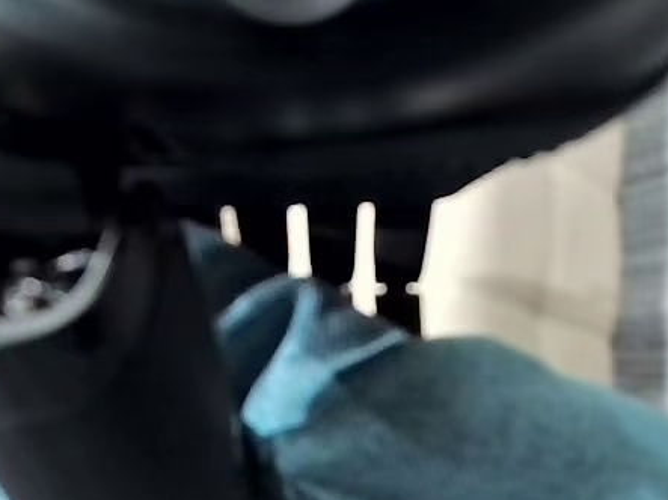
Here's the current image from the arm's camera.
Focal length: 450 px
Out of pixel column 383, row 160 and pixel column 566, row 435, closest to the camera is pixel column 383, row 160.
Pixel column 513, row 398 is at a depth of 0.096 m.
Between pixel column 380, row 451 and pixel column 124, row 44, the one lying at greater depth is pixel column 380, row 451.
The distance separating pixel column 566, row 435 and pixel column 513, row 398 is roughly 0.012 m.
